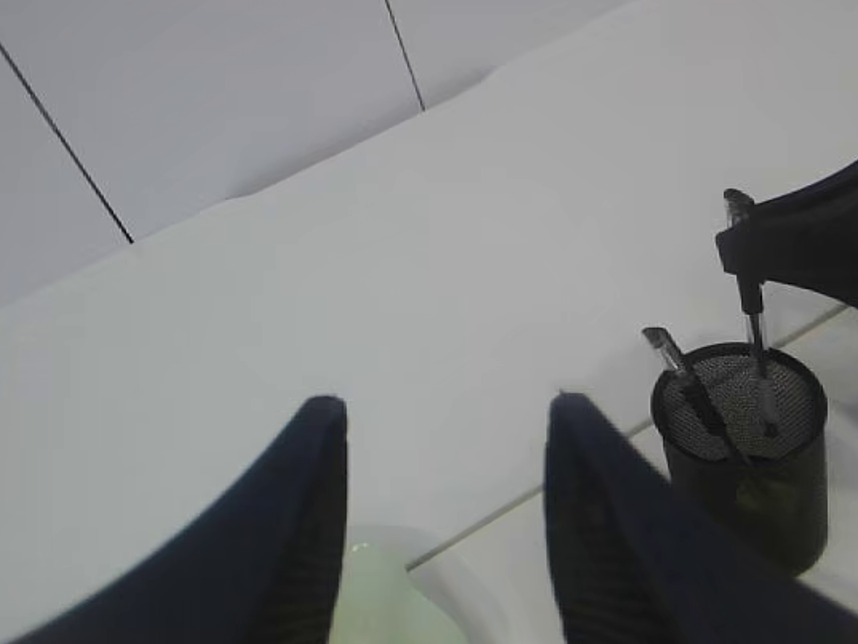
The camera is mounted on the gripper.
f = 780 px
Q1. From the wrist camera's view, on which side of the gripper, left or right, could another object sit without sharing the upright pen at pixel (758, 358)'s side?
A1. left

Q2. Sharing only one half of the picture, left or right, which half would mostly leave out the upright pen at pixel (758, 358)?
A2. left

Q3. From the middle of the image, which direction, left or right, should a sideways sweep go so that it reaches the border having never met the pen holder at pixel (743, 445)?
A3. left

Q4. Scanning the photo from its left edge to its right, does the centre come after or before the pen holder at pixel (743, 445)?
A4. before

